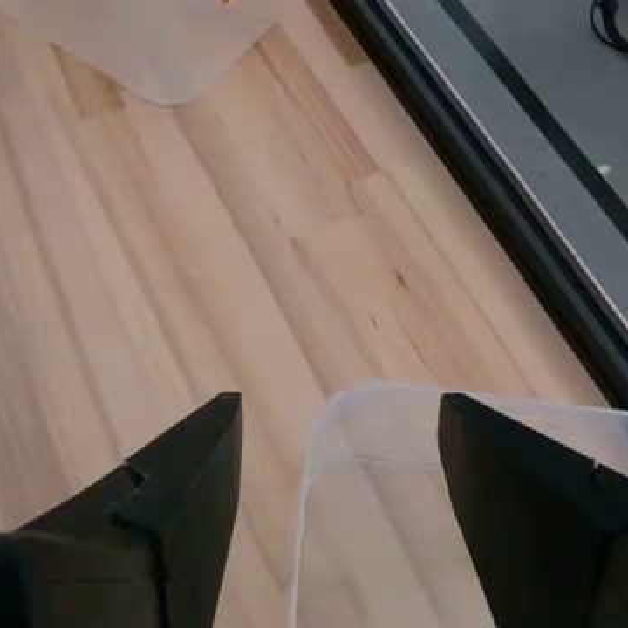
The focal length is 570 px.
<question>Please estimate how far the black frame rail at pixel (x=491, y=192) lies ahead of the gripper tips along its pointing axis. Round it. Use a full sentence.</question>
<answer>Counting only the direction the gripper points, the black frame rail at pixel (x=491, y=192) is ahead of the jaw tips by 21 centimetres.</answer>
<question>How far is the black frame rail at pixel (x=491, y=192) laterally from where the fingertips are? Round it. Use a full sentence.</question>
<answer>The left/right displacement of the black frame rail at pixel (x=491, y=192) relative to the tool tip is 9 centimetres to the right.</answer>
